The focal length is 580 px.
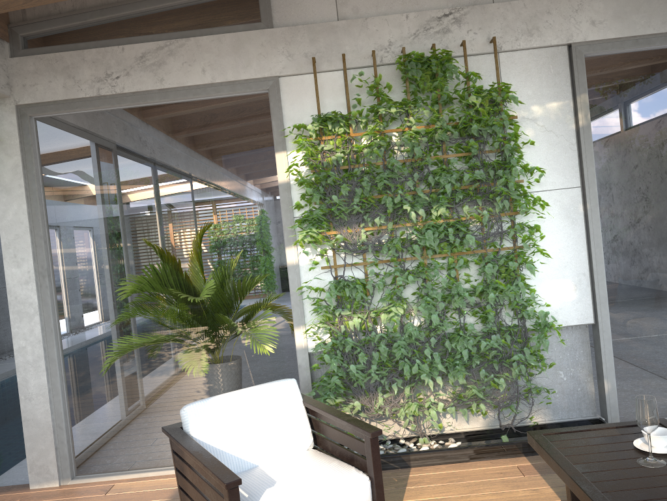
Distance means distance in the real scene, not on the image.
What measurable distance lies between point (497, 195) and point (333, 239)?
1122 millimetres

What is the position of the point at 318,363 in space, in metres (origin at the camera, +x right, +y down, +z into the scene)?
(-0.10, 0.79, 4.07)

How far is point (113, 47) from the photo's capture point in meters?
3.95

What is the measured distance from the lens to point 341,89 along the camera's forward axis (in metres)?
3.96

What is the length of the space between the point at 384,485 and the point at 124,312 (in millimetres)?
2097

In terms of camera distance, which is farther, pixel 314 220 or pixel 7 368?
pixel 7 368

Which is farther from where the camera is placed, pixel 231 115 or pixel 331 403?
pixel 231 115

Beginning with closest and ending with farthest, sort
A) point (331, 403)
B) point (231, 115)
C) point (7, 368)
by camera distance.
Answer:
point (331, 403) < point (231, 115) < point (7, 368)

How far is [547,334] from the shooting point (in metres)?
4.04

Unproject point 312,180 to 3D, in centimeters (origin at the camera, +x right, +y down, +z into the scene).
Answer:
(-13, -45, 373)

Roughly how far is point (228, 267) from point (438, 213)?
1.48m

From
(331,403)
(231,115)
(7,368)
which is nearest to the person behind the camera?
(331,403)

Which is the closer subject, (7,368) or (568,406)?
(568,406)

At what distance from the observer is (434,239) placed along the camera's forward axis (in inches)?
148

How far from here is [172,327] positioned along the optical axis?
4.04 metres

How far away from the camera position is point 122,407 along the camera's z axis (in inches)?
160

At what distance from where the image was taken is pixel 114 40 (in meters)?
3.96

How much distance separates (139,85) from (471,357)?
2905 millimetres

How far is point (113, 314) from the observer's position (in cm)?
404

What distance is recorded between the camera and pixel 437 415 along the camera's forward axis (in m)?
4.07

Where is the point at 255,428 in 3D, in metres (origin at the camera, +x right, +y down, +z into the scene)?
(-0.40, 0.91, 2.98)

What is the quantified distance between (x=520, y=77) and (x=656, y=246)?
1.49 m

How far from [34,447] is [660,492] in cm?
382
